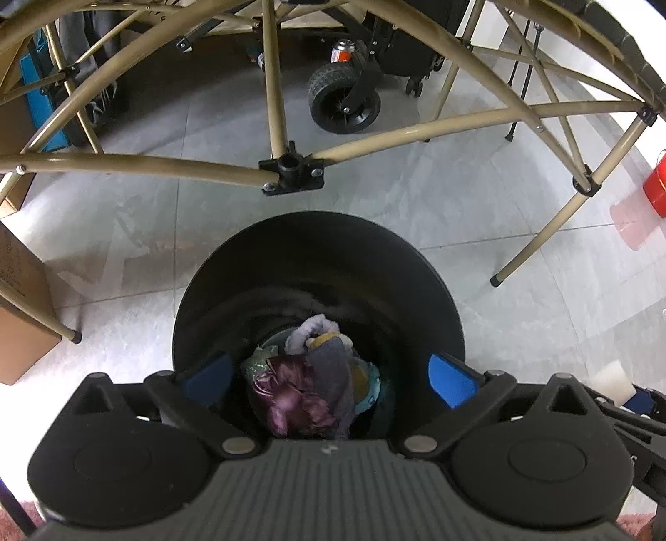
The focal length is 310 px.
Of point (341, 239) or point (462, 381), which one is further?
point (341, 239)

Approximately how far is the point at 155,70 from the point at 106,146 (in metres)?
0.46

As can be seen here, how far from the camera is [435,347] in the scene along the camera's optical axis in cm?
26.4

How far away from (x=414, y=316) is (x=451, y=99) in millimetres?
957

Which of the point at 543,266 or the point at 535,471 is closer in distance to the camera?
the point at 535,471

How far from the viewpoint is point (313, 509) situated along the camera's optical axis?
4.2cm

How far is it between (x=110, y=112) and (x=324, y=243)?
0.63m

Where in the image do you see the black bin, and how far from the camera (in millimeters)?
[316,233], 281 millimeters

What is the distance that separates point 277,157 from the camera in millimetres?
229

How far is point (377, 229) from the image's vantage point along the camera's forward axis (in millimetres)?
259

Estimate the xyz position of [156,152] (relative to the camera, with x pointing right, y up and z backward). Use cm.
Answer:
(-42.9, 31.0, -63.5)

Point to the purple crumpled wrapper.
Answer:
(291, 406)

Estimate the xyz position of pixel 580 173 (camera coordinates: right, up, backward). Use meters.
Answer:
(0.306, 0.129, -0.272)

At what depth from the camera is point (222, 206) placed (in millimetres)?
584

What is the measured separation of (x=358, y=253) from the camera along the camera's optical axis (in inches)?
11.77

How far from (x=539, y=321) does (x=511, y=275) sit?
0.396 ft

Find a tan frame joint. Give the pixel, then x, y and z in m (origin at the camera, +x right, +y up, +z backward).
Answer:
(291,173), at (-0.029, 0.078, -0.219)

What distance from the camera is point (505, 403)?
0.258 feet

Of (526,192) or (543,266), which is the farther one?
(526,192)

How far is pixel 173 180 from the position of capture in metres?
0.60
